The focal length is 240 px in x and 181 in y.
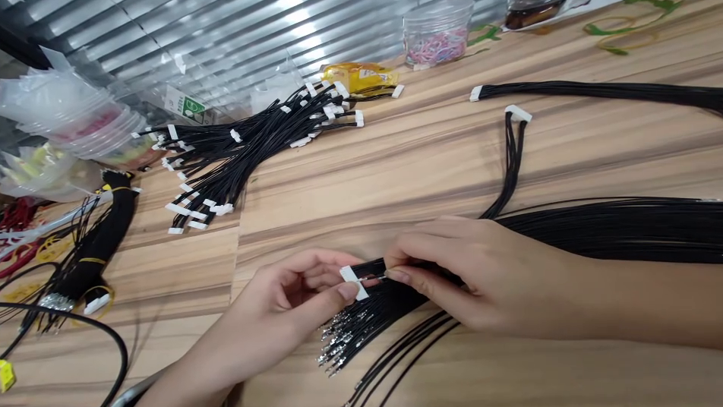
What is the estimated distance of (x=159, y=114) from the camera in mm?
439

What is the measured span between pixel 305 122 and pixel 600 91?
30.0 cm

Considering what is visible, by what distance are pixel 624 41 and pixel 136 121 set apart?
652 mm

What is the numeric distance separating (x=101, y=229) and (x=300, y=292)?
355mm

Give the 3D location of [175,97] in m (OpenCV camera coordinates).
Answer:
(-0.293, -0.222, 0.340)

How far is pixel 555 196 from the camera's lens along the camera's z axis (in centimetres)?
20.0

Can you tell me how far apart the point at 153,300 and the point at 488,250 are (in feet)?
1.014

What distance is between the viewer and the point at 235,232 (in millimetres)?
251

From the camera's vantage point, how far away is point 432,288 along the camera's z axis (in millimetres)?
141

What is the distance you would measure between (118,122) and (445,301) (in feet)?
1.698

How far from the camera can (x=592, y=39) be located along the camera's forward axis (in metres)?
0.300

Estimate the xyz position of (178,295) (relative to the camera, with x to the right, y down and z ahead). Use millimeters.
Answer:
(-184, 123, 220)

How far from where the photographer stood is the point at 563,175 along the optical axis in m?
0.209

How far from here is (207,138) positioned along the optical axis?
1.145ft

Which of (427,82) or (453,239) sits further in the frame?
(427,82)

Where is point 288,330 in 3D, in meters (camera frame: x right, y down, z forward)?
(-0.039, 0.090, 0.125)

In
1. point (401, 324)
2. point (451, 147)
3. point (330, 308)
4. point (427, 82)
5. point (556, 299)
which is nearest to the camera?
point (556, 299)

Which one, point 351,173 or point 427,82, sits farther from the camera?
point 427,82

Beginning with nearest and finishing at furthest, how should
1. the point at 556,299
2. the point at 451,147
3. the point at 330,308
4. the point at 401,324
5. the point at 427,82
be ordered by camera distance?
the point at 556,299 → the point at 330,308 → the point at 401,324 → the point at 451,147 → the point at 427,82

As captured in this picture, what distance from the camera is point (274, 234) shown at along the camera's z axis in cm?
23.8

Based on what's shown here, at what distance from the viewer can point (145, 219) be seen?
304 millimetres

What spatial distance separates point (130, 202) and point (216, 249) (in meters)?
0.231
